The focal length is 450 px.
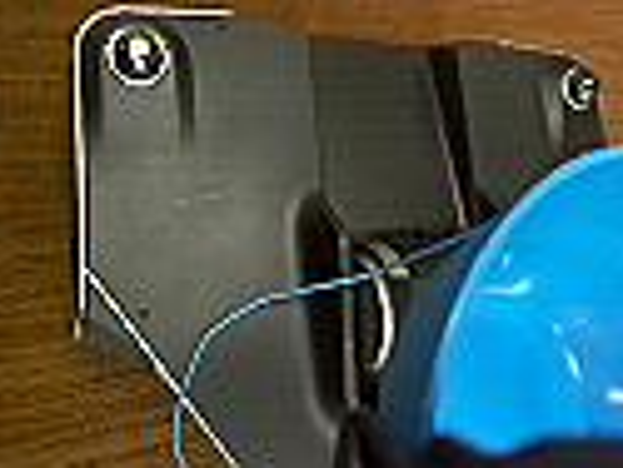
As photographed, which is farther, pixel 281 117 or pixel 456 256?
pixel 281 117

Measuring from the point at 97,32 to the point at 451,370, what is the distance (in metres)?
0.413

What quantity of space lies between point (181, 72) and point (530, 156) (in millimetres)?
422

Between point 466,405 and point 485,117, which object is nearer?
point 466,405

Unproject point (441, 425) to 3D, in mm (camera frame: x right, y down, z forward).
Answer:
(44, 66, 157)

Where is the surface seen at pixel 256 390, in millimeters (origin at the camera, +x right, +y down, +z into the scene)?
(-49, 141, 404)

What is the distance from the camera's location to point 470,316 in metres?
0.177

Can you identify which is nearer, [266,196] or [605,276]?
[605,276]

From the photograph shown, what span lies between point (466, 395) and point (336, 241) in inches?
9.82

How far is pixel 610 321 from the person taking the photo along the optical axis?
178mm

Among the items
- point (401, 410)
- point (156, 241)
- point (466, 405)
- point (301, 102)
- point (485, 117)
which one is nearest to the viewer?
point (401, 410)

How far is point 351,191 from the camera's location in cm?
50.8

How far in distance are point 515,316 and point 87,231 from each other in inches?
13.45

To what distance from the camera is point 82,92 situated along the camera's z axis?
0.396 meters

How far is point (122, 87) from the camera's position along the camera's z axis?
1.341 ft

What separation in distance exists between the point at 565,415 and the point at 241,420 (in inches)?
11.27

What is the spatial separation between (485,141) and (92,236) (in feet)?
1.455

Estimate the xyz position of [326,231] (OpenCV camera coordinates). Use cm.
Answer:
(1.4, -0.2, 42.9)

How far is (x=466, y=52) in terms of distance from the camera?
0.558 metres

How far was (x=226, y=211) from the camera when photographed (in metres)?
0.423

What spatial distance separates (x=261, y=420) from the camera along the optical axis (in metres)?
0.401

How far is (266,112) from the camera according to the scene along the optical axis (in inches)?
17.84

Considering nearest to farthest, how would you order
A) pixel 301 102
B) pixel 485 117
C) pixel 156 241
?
pixel 156 241 → pixel 301 102 → pixel 485 117
